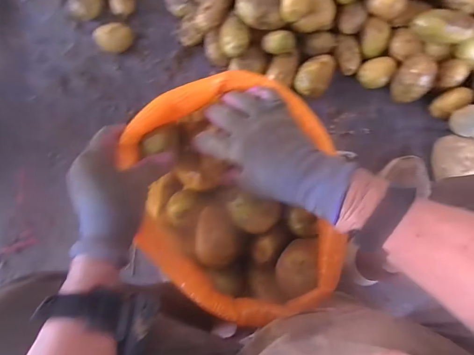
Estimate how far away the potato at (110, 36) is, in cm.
70.1
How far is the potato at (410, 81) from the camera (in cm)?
58.2
